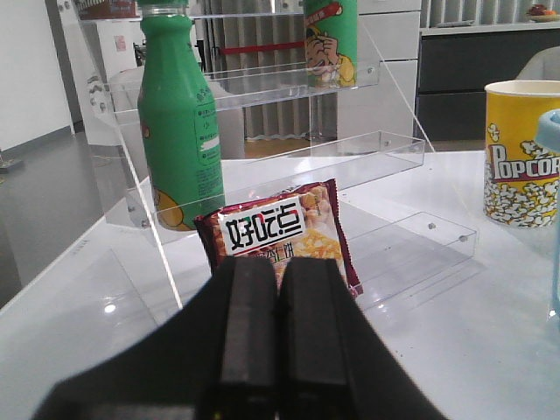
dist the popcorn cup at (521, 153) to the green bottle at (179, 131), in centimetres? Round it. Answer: Around 42 cm.
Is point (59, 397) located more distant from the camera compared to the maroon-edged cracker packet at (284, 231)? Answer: No.
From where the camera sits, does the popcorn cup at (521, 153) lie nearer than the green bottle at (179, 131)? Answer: No.
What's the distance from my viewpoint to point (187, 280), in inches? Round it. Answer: Around 20 in.
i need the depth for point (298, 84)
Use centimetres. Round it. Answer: Around 51 cm.
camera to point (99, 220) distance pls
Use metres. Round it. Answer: Around 0.68 m.
